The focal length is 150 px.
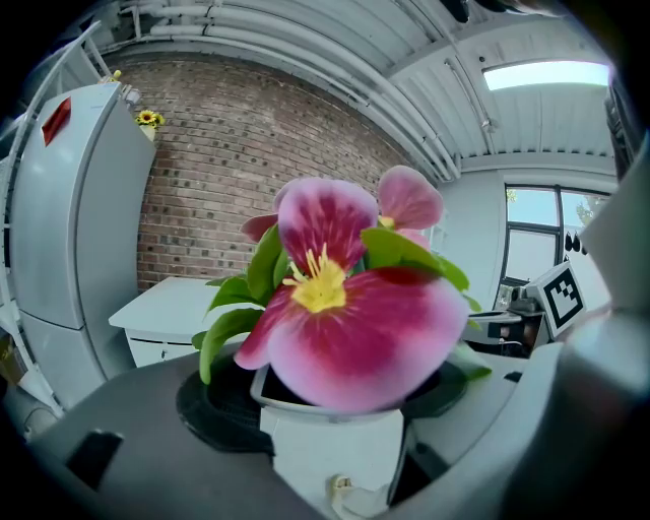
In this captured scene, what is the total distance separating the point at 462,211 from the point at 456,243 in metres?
0.503

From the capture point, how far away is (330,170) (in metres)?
1.167

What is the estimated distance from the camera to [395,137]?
59.40 inches

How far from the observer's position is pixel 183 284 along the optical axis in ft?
2.163

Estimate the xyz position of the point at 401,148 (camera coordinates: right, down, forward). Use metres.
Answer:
(0.975, -1.444, 1.604)

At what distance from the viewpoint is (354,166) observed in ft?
4.210

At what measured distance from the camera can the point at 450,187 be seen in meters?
1.960

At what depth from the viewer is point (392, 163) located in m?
1.537

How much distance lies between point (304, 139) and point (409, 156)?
156.5 cm

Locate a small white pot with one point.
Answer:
[328,447]

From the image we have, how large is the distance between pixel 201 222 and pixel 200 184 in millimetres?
244

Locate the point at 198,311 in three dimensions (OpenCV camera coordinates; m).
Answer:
(-0.493, 0.197, 0.478)

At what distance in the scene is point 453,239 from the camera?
1.892 meters

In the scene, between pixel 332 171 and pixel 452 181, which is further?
pixel 452 181

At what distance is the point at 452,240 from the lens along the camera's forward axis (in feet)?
6.247

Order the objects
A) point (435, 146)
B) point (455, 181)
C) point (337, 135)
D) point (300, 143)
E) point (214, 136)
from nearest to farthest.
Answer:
point (214, 136)
point (300, 143)
point (337, 135)
point (435, 146)
point (455, 181)

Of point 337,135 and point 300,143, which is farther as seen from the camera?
point 337,135

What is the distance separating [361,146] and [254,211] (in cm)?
119.2
